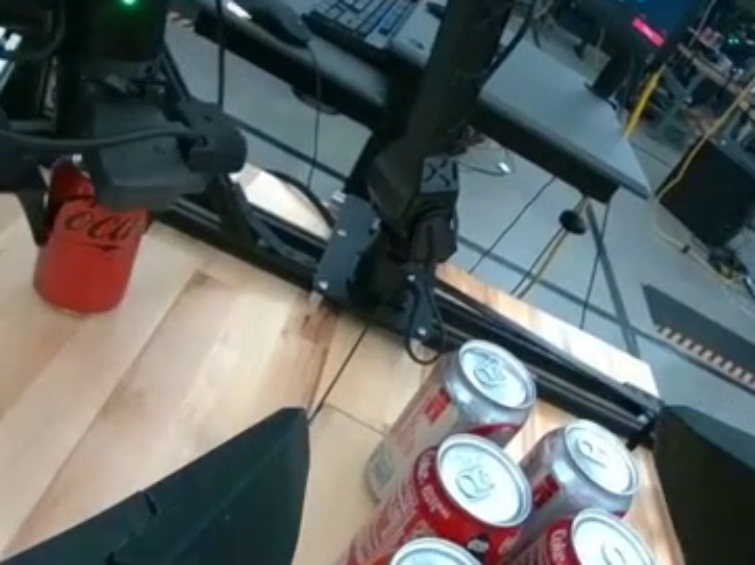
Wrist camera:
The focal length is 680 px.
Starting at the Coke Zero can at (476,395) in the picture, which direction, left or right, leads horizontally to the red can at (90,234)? left
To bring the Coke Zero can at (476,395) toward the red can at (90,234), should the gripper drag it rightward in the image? no
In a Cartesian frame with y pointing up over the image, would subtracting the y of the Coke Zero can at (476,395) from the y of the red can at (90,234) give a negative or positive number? positive
